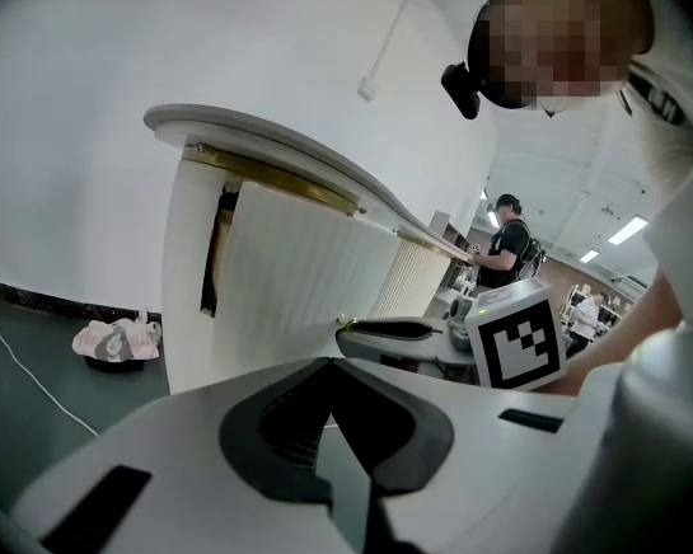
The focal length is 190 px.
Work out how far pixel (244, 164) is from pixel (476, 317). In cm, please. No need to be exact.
Around 30 cm.
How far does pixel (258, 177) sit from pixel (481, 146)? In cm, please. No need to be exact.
Looks like 239 cm.
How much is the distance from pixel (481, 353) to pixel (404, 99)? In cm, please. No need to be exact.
Estimated: 131 cm.
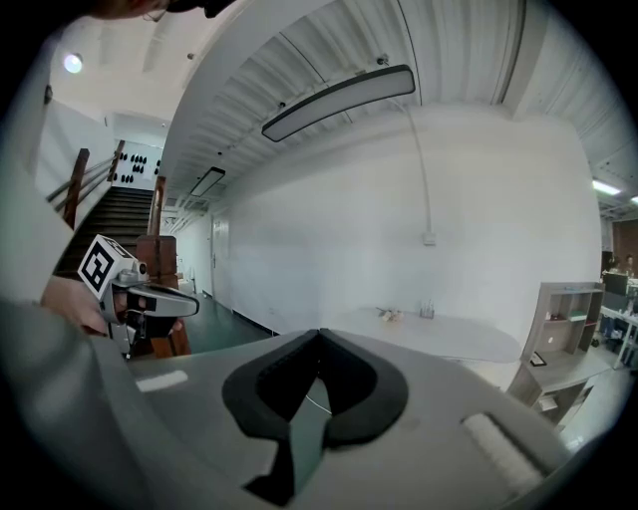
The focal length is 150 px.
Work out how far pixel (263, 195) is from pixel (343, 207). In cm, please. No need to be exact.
Around 127 cm.
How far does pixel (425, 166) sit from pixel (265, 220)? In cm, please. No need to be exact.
Looks like 189 cm.
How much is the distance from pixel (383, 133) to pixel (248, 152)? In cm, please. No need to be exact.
Estimated: 173 cm.
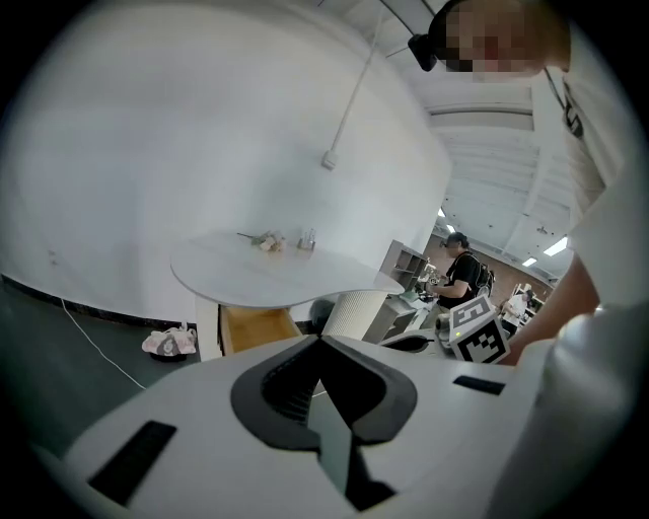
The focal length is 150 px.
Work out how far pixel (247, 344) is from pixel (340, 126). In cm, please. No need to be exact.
Around 126 cm.
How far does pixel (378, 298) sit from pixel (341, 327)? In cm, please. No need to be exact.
Looks like 33 cm.
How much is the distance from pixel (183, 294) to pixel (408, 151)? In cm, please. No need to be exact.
Estimated: 213 cm.
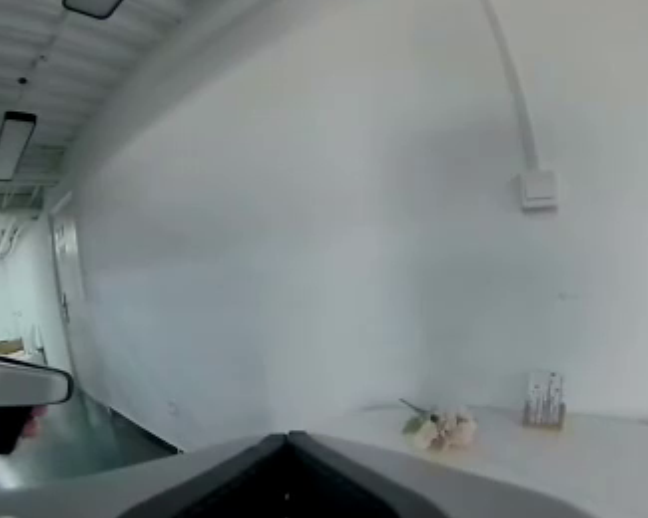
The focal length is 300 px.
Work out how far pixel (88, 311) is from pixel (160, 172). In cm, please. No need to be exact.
Around 167 cm.
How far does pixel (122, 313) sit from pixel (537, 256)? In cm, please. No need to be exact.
Looks like 222 cm.
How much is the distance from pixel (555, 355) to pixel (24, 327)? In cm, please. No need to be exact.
Estimated: 749 cm.
